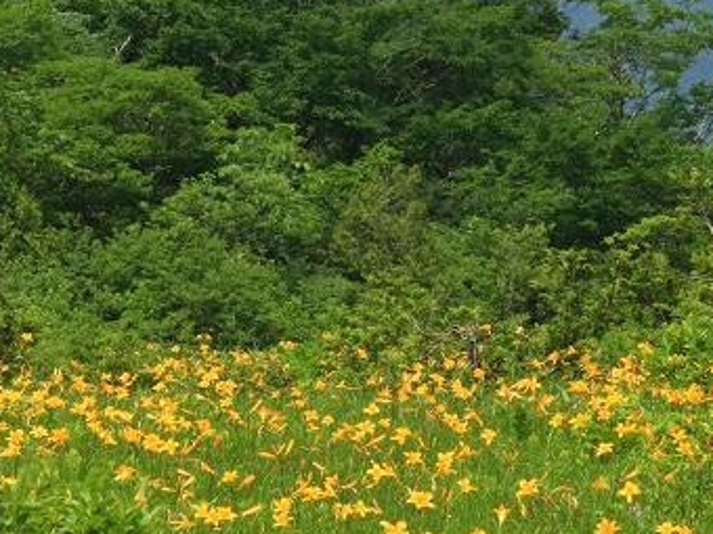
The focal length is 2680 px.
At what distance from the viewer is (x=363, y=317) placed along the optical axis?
27300mm

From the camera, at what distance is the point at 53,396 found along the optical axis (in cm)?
1549

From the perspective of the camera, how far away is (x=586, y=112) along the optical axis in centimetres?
6033

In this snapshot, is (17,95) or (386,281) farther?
(17,95)

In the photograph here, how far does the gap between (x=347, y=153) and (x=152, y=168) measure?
901 centimetres

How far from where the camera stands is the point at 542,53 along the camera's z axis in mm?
66480

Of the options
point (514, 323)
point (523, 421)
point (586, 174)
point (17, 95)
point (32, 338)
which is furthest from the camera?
point (586, 174)

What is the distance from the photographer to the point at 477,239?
47159mm

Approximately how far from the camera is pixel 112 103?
161ft

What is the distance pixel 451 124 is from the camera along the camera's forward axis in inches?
2228

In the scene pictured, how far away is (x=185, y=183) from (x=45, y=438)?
114 ft

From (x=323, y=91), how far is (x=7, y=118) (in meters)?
16.0

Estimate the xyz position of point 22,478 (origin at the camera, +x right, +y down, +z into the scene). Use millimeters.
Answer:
(-584, 370, 4684)

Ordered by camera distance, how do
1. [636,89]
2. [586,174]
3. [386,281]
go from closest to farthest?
[386,281]
[586,174]
[636,89]

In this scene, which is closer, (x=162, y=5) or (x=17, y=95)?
(x=17, y=95)

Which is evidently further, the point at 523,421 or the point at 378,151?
the point at 378,151

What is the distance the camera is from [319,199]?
160 ft

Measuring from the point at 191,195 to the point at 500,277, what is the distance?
8394 mm

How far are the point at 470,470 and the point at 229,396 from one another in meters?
3.30

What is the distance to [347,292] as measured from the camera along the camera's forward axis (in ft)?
139

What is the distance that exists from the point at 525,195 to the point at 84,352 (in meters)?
30.9

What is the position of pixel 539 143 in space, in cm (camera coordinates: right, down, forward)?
(379, -255, 5539)

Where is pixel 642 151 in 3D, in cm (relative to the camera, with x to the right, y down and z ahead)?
(609, -246, 5718)
